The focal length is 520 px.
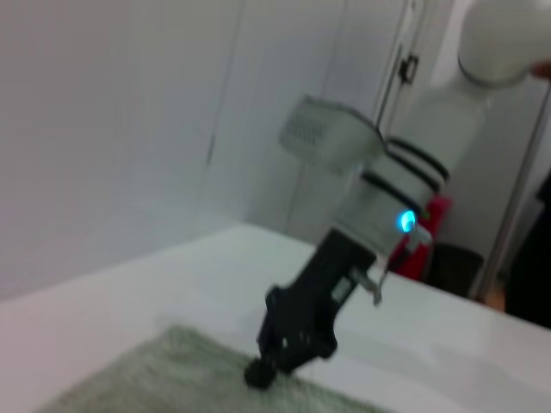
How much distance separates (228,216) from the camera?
31.81 inches

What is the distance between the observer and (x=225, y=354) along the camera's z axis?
445mm

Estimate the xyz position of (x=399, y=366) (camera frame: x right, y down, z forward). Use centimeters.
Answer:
(12.4, 15.1, 50.3)

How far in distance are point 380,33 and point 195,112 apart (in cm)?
74.2

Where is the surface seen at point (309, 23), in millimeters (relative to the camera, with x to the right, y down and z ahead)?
(65, -303, 861)

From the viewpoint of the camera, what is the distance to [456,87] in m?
0.398

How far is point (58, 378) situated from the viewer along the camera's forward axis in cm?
37.3

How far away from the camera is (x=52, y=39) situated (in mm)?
428

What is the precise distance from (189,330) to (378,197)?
20.5 cm

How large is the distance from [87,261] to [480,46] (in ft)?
1.365

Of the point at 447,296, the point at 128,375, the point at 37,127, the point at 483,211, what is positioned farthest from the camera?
the point at 483,211

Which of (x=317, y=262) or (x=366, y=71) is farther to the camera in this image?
(x=366, y=71)

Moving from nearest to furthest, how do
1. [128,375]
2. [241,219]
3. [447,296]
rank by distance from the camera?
[128,375] < [447,296] < [241,219]

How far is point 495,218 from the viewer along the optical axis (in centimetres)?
214.2

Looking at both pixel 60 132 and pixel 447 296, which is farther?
pixel 447 296

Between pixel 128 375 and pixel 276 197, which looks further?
pixel 276 197

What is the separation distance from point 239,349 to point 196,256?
0.747ft

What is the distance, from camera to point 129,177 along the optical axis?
56.9cm

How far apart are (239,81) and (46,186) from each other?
0.328 meters

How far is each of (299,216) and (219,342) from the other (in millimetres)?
650

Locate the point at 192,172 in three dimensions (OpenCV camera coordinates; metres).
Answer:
(-0.100, -0.047, 0.679)

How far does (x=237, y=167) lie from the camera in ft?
2.579

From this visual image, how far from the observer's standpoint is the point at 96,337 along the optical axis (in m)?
0.435
